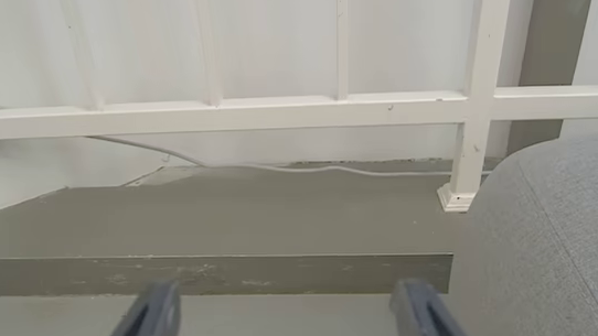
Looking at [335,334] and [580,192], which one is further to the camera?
[335,334]

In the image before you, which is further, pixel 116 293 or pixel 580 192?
pixel 116 293

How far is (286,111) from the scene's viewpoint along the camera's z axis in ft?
2.764

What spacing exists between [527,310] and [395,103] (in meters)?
0.495

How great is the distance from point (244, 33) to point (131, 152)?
0.320m

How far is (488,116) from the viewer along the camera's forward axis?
0.839 meters

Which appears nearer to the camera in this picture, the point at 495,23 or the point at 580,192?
the point at 580,192

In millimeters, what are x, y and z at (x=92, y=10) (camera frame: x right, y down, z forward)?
(-372, -281, 1000)

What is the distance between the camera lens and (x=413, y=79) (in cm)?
106.9

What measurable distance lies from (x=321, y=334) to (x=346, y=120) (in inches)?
12.75

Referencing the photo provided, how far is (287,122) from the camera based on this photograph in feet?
2.791

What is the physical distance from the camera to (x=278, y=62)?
106.4 centimetres

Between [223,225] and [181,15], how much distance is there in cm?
40.6

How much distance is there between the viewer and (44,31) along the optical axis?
952 millimetres

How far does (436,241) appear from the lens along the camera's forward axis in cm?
81.5

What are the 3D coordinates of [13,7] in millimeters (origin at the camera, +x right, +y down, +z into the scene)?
(-472, -266, 910)

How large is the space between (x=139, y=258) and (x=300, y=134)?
418 mm

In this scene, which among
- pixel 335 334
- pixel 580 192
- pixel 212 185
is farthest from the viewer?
pixel 212 185

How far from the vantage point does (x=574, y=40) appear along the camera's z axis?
0.977 metres

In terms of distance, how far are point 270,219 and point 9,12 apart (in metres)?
0.552

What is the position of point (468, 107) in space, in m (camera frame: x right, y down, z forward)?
(0.248, -0.086, 0.835)

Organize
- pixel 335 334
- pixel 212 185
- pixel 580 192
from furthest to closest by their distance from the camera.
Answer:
1. pixel 212 185
2. pixel 335 334
3. pixel 580 192

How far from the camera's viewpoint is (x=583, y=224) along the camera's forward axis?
39.1 cm
